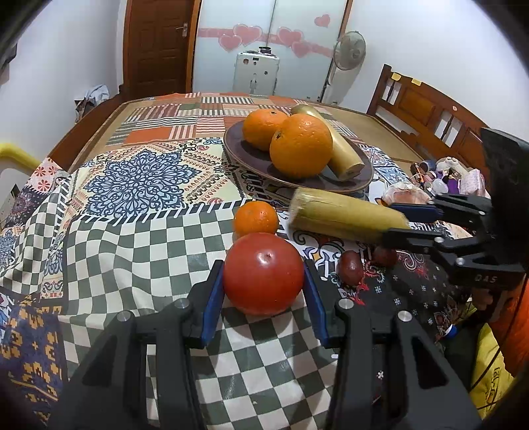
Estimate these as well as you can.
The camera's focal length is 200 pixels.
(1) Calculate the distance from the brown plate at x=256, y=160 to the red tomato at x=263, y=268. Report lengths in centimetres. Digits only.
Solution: 15.9
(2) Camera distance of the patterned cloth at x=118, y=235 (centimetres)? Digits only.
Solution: 14.3
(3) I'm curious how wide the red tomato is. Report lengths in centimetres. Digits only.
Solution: 4.2
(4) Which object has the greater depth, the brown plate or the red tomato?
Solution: brown plate
